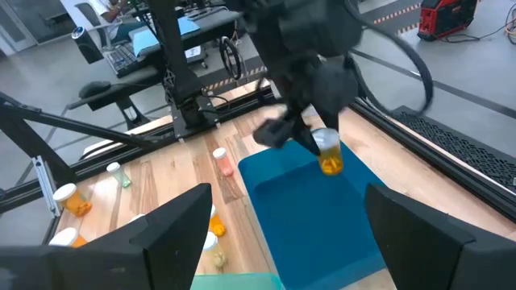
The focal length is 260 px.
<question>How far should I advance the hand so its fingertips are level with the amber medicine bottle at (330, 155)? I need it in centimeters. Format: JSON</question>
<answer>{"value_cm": 28.4}</answer>
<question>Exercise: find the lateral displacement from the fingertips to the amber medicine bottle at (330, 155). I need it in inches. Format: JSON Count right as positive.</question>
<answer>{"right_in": 3.8}</answer>
